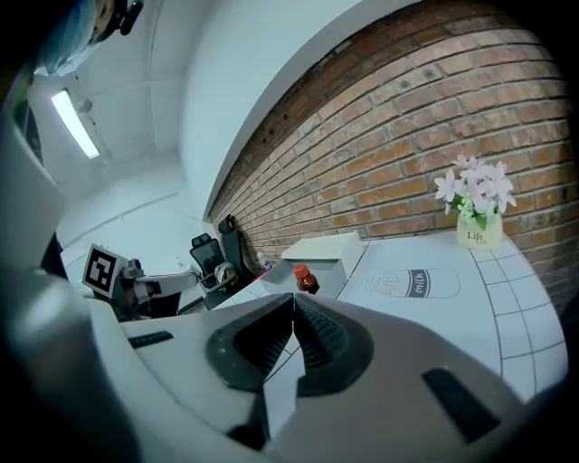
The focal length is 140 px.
Compute the norm of the vector from the spot at <234, 198> to the bottle @ <305, 279>. (in millimetres) Return JSON.
Answer:
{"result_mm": 1174}
how far apart the spot at <199, 219> and the box @ <323, 250>
(in millimetres) Return JSON.
Answer:
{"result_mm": 2769}
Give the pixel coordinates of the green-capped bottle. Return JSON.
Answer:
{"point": null}
